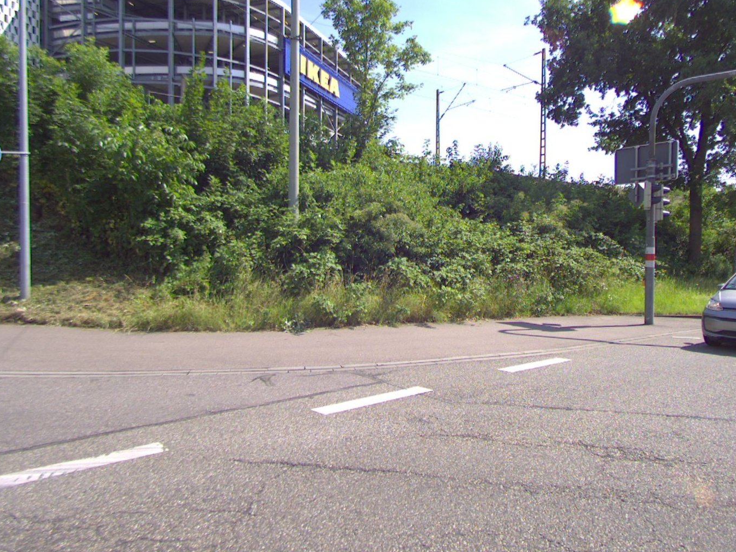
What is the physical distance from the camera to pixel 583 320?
12666 millimetres

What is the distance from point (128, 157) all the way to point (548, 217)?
1259 cm

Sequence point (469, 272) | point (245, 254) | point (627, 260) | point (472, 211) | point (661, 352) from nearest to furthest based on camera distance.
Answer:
point (661, 352), point (245, 254), point (469, 272), point (627, 260), point (472, 211)

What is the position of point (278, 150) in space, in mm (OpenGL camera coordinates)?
(-2790, 3774, -16760)

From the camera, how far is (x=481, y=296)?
43.9 ft

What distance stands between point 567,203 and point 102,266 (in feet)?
48.0

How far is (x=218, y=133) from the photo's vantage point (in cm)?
1550

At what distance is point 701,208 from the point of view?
27660 mm

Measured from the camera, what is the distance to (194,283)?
11263mm

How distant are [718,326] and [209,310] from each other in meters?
9.04

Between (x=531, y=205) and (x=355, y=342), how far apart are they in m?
10.9

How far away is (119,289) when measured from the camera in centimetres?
1137

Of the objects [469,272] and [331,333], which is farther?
[469,272]

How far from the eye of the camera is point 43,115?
47.1 ft

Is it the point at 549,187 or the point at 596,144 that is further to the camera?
the point at 596,144

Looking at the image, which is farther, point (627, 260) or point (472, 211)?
point (472, 211)

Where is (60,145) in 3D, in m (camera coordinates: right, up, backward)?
(-7.60, 3.12, -13.49)

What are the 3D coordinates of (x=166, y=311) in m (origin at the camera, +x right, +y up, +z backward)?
(-3.66, -0.62, -10.00)

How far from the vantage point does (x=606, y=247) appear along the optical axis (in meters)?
19.1

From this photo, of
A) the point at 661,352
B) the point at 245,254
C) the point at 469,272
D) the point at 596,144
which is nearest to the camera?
the point at 661,352

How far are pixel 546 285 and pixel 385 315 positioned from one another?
17.0ft

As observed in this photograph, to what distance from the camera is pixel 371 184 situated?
14.7 metres

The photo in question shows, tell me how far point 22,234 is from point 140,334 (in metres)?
5.94
